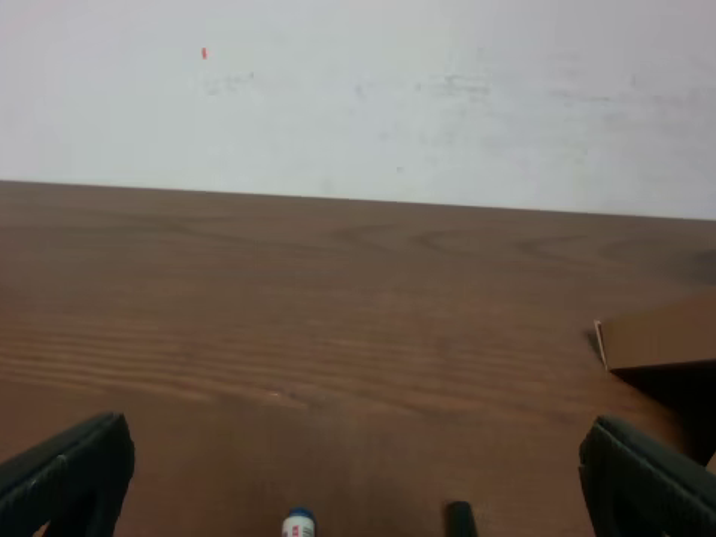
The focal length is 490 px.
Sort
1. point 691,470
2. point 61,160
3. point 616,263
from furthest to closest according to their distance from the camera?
point 61,160, point 616,263, point 691,470

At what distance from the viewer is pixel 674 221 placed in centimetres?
60.2

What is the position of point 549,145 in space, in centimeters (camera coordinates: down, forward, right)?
(-14.5, 57.1, 22.5)

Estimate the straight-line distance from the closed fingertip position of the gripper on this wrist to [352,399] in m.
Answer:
0.24

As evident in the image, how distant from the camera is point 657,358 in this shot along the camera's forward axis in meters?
0.32

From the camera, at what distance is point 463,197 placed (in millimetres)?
612

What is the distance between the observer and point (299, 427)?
308 millimetres

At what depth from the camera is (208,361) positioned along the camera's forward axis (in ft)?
1.17

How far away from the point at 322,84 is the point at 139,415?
0.40 m

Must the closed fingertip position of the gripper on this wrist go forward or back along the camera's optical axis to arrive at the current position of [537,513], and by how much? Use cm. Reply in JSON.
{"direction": "forward", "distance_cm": 16.8}

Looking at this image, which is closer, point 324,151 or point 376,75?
point 376,75

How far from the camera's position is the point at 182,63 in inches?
21.68

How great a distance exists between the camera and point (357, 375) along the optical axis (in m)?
0.35

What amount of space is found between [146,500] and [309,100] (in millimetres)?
445

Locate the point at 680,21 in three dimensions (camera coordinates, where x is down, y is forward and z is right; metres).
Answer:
(-0.256, 0.501, 0.334)

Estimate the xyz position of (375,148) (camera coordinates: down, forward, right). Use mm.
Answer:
(-145, 587, 20)

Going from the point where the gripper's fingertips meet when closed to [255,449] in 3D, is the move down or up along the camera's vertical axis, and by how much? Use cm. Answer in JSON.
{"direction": "down", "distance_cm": 7.6}

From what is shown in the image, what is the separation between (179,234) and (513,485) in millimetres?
412

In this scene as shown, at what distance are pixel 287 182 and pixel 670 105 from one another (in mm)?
452

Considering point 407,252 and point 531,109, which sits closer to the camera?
point 407,252

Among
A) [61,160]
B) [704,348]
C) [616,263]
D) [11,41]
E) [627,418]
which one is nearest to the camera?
[704,348]

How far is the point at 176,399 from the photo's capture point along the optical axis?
324mm

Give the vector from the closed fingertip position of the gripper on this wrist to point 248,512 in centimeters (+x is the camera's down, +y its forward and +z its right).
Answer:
(9.7, 16.2, -5.7)

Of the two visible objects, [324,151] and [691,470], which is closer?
[691,470]

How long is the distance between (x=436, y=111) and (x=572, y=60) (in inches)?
5.98

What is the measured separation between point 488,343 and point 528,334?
0.04 m

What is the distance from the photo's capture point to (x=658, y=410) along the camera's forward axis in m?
0.33
